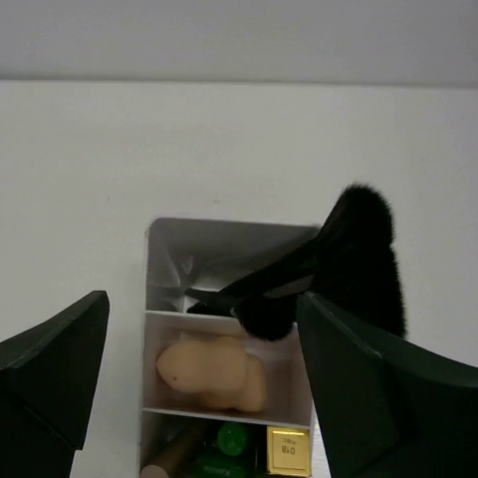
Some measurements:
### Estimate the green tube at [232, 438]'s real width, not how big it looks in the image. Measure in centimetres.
1.8 centimetres

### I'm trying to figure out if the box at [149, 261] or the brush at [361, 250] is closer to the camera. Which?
the brush

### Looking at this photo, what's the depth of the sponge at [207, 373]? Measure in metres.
0.234 metres

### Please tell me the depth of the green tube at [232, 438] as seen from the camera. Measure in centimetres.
22.2 centimetres

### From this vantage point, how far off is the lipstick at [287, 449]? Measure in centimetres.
19.9 centimetres

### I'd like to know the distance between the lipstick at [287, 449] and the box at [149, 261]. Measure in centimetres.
12.1 centimetres

